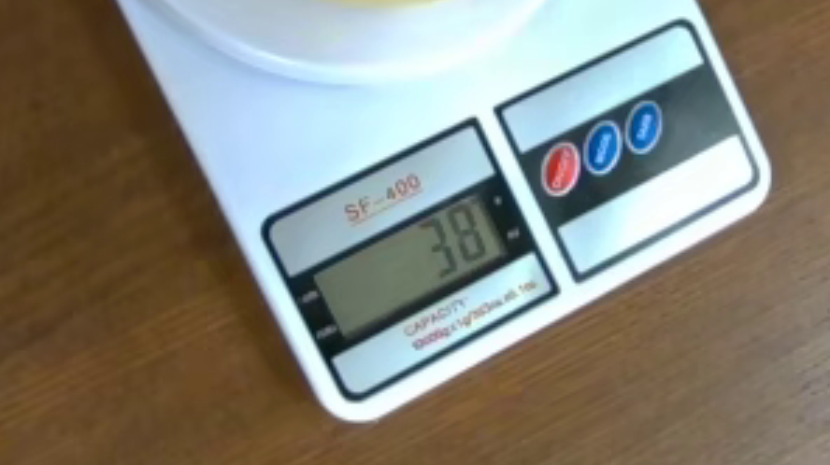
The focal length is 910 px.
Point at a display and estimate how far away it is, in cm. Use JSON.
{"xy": [441, 250], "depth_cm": 25.5}
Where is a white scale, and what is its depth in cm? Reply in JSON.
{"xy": [472, 152], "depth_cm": 25.8}
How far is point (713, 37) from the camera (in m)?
0.298
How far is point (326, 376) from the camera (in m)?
0.247
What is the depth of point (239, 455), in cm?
25.6
